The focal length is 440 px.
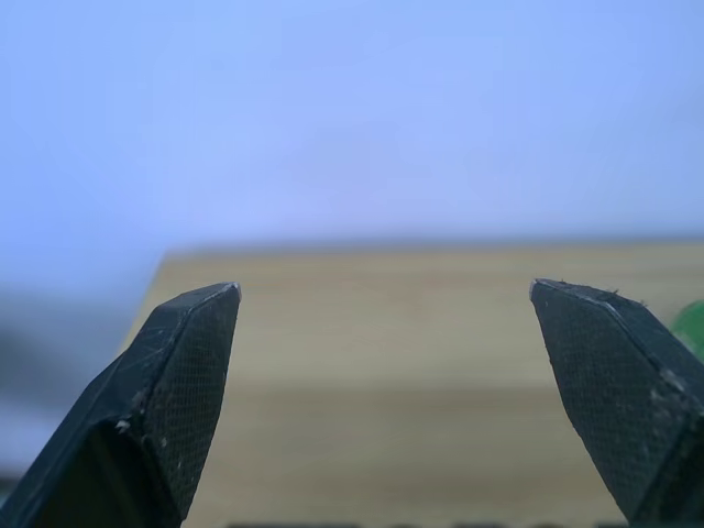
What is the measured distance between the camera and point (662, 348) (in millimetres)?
65

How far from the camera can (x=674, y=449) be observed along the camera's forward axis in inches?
2.30

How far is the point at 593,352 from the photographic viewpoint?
76 millimetres

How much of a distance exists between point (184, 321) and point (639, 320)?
76 mm

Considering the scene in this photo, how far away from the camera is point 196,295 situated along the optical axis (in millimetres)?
90

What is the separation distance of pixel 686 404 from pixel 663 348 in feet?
0.034

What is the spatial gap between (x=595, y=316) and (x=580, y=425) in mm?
21

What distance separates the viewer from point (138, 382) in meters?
0.061

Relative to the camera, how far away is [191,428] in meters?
0.072

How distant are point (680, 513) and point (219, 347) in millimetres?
80

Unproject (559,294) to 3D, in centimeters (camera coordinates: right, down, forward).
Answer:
(4.4, 0.7, 9.1)

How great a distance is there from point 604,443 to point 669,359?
20mm

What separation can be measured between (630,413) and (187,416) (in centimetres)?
7.0

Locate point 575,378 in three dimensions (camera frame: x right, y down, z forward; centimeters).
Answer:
(4.3, 2.2, 8.2)

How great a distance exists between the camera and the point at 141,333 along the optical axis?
0.234 feet

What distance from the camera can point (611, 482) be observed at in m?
0.070

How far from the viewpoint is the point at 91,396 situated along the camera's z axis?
0.202ft

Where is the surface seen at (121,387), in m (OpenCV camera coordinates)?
(-0.032, 0.018, 0.061)
